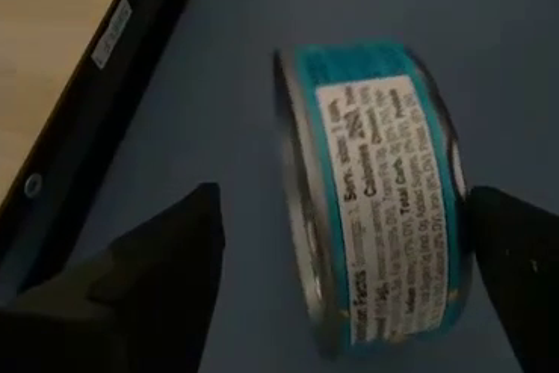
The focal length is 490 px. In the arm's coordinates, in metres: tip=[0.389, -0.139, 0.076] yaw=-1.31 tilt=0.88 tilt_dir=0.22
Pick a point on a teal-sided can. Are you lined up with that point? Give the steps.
Teal-sided can: pixel (375, 206)
Where the gripper would land, going straight down: (355, 212)
Gap right in the picture ≈ 0.004 m
Gap up in the picture ≈ -0.001 m
Picture right, in the arm's axes = (cos(yaw), sin(yaw)) = (cos(-1.31), sin(-1.31)) = (0.258, -0.966)
Picture up, in the arm's axes = (-sin(yaw), cos(yaw)) = (0.966, 0.258)
Move = gap right · picture right + gap up · picture up = 0.004 · (0.258, -0.966) + (-0.001) · (0.966, 0.258) = (0.000, -0.004) m
Target = tip + move = (0.389, -0.139) + (0.000, -0.004) = (0.389, -0.143) m
Length of the move = √(0.000² + (-0.004)²) = 0.004 m
Lined up (within 0.02 m)? 0.004 < 0.02, so yes
